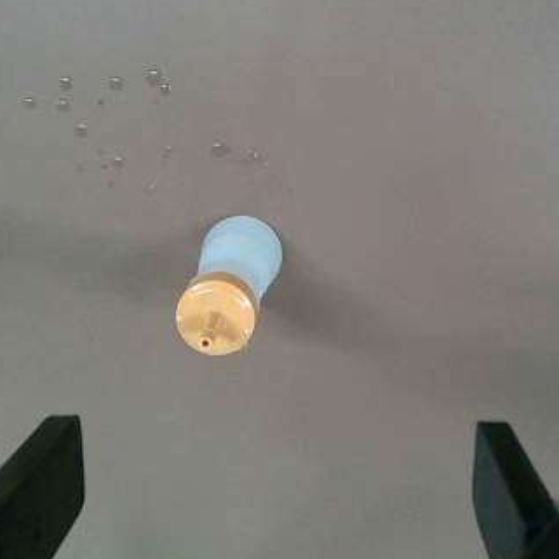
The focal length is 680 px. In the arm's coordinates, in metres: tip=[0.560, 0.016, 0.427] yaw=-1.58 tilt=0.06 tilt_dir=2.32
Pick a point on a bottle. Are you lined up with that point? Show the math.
Bottle: pixel (222, 302)
Going straight down, the gripper lands at: (331, 181)
Error right in the image ≈ -0.068 m
Error up in the image ≈ -0.056 m
Image right, in the arm's axes = (cos(yaw), sin(yaw)) = (cos(-1.58), sin(-1.58)) = (-0.009, -1.000)
Image up, in the arm's axes = (-sin(yaw), cos(yaw)) = (1.000, -0.009)
Move = error right × image right + error up × image up = -0.068 × (-0.009, -1.000) + (-0.056) × (1.000, -0.009) = (-0.055, 0.069) m
New position = tip + move = (0.560, 0.016) + (-0.055, 0.069) = (0.505, 0.085) m
Length of the move = √((-0.055)² + 0.069²) = 0.088 m
Lined up (within 0.02 m)? 0.088 ≥ 0.02, so no
